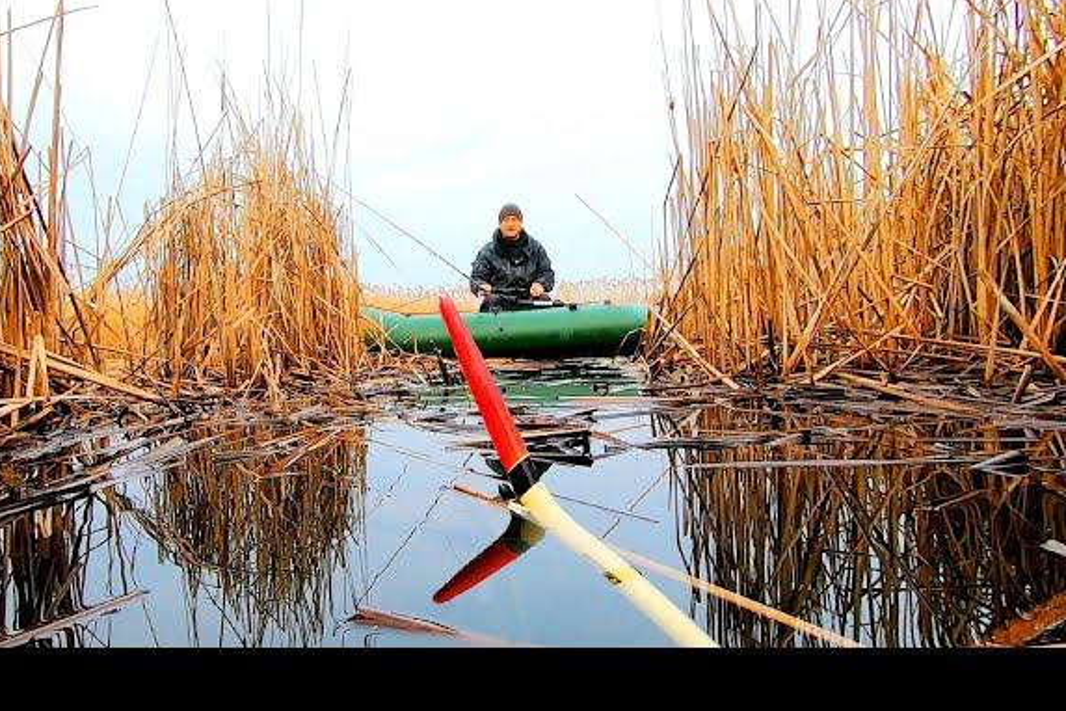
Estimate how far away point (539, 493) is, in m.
0.863
